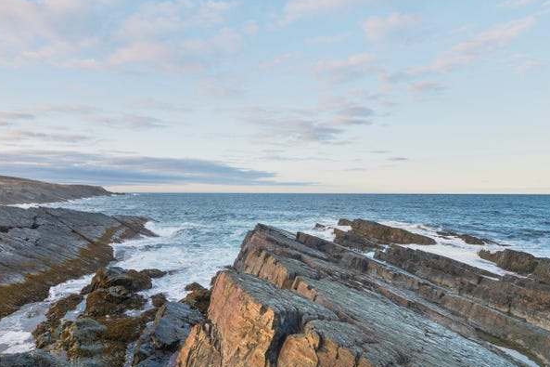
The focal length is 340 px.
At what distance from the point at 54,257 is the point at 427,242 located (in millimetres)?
45681

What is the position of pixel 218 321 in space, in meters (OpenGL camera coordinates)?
(-1.93, -4.48, -10.57)

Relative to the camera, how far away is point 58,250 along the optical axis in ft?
102

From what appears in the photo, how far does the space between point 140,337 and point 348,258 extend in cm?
1865

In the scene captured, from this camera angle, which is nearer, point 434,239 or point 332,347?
point 332,347

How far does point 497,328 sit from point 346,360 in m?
16.1

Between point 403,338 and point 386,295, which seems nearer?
point 403,338

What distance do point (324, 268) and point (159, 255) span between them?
85.5 ft

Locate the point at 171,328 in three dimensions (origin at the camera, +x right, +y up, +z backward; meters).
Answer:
(-5.37, -7.41, -16.09)

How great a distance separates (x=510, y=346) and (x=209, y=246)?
33.5 meters

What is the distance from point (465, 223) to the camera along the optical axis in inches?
3267

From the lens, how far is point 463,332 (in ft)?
57.7

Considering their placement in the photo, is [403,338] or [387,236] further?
[387,236]

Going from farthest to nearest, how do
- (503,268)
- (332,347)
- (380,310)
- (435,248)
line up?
(435,248), (503,268), (380,310), (332,347)

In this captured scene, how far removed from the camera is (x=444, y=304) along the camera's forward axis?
2376cm

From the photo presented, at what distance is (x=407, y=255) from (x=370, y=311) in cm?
2403

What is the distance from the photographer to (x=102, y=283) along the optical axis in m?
22.8

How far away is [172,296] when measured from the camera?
24.2 meters

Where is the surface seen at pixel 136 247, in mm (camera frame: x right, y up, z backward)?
(-18988, -8898, -42483)

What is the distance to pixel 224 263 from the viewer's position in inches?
1388

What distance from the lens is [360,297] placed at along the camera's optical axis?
14461 mm

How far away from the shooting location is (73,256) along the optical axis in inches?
1244

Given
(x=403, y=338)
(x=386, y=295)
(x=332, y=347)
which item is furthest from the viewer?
(x=386, y=295)
